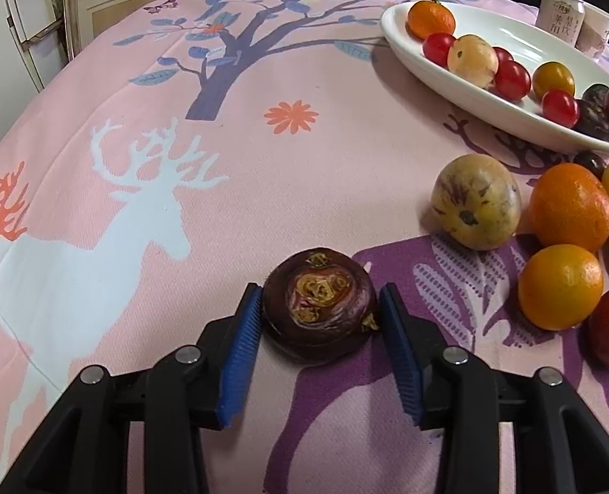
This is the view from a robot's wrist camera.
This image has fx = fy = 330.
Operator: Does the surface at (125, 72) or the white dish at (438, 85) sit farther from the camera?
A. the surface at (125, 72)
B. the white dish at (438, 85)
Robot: A.
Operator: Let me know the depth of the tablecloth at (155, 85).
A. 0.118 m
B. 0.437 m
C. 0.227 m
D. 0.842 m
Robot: C.
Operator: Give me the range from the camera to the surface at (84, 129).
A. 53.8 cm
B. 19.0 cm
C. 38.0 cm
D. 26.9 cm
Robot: B.
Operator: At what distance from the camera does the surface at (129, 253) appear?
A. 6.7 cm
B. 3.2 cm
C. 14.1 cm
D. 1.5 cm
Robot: C.
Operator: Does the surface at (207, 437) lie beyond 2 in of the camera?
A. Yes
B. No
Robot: A.
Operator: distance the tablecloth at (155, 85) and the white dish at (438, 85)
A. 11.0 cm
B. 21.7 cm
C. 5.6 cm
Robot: B.
